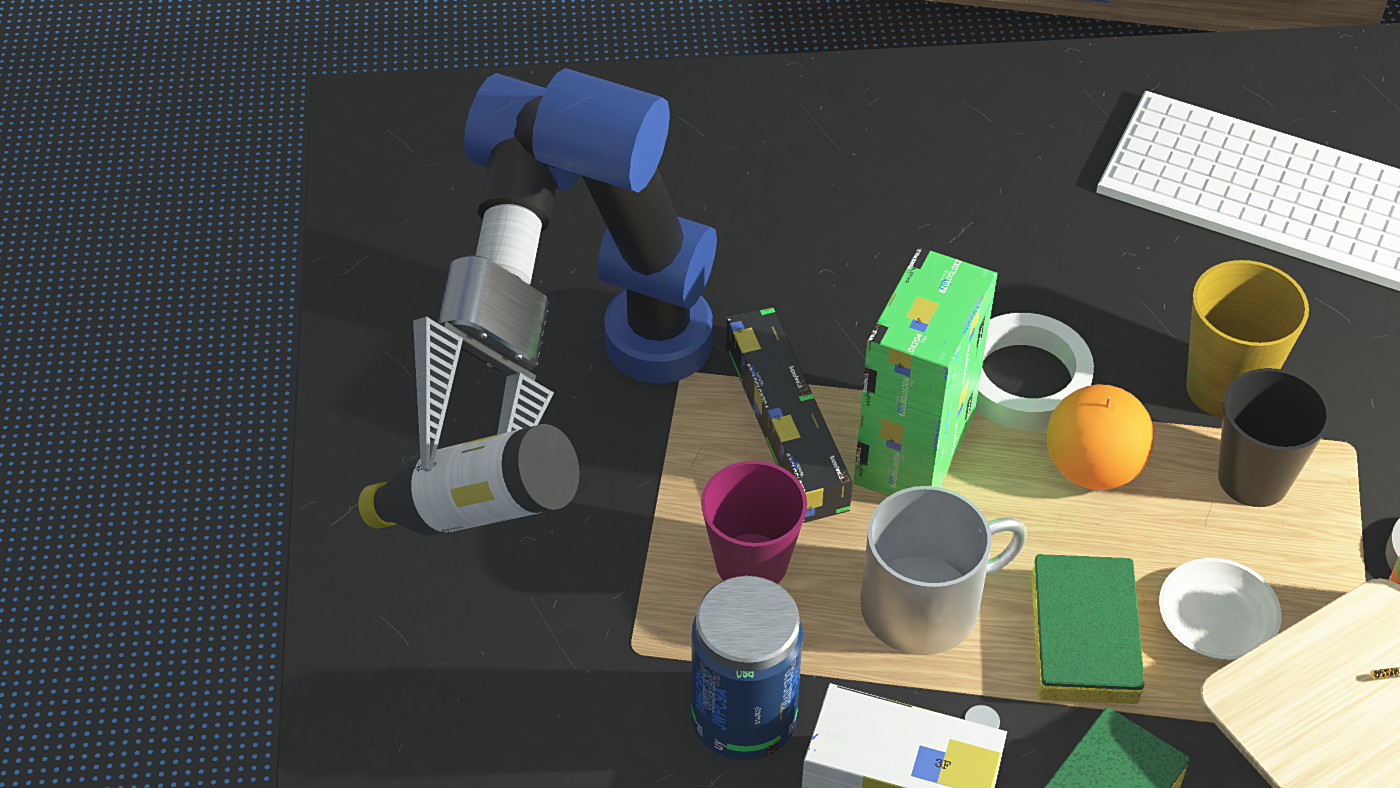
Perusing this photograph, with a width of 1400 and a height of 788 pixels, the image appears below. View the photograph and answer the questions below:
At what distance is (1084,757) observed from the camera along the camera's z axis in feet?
4.876

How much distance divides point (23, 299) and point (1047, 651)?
5.812ft

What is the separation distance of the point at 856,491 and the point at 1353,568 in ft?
1.235

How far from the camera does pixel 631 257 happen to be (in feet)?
5.353

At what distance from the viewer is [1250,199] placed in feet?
6.088

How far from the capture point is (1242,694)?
4.837ft

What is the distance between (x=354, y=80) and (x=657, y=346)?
1.462ft

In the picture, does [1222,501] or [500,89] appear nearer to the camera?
[500,89]

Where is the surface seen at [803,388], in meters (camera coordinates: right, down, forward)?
(0.080, -0.004, 1.692)

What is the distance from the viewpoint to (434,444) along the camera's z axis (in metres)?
1.417

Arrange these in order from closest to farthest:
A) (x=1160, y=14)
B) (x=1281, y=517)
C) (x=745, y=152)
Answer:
(x=1281, y=517) → (x=745, y=152) → (x=1160, y=14)

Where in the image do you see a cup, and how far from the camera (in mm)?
[1269,420], 1675 mm

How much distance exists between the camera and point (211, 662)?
2.521 metres

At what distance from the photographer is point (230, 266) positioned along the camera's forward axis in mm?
2914

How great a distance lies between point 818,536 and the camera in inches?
64.98

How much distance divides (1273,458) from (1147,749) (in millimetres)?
256

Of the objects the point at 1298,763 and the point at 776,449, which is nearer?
the point at 1298,763

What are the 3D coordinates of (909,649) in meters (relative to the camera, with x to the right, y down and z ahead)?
(0.152, 0.185, 1.581)
